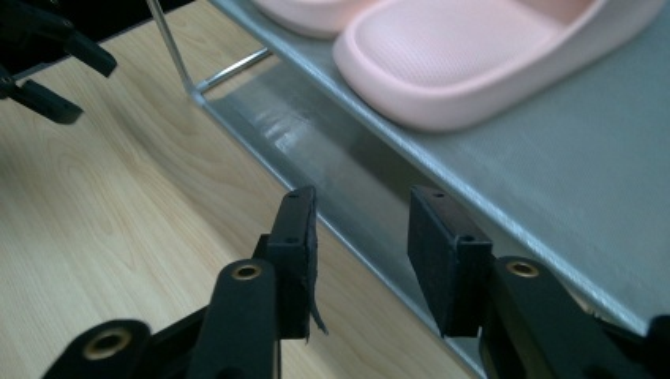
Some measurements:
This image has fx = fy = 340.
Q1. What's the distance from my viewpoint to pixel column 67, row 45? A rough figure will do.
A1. 31 centimetres

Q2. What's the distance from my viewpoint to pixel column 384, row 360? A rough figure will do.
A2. 29 centimetres

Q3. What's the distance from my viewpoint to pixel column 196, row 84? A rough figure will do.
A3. 43 centimetres

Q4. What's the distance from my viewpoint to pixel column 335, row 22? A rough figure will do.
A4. 20 centimetres

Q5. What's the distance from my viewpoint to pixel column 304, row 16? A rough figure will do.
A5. 20 centimetres

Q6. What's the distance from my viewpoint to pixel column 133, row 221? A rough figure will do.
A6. 35 centimetres

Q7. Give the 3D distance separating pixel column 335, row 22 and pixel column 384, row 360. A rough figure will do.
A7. 27 centimetres

